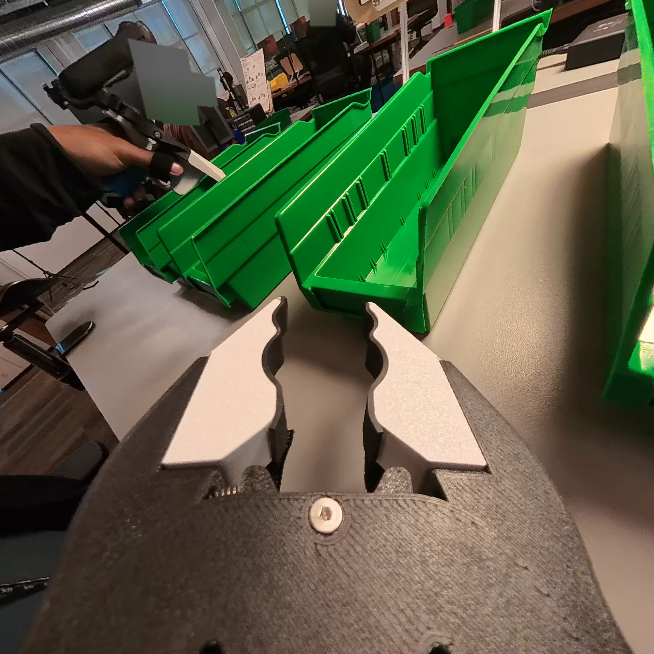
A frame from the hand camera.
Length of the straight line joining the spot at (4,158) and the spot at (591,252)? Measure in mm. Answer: 535mm
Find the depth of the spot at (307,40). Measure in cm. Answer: 307.0cm
